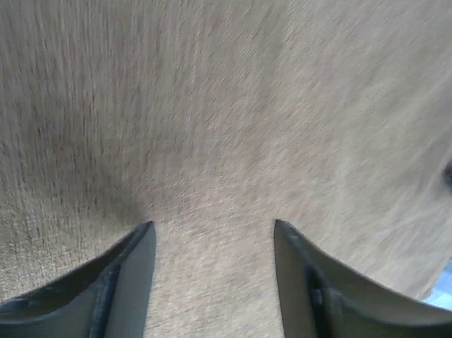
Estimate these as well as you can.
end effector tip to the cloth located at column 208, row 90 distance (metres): 0.053
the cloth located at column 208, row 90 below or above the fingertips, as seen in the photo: above
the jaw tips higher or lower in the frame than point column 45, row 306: higher
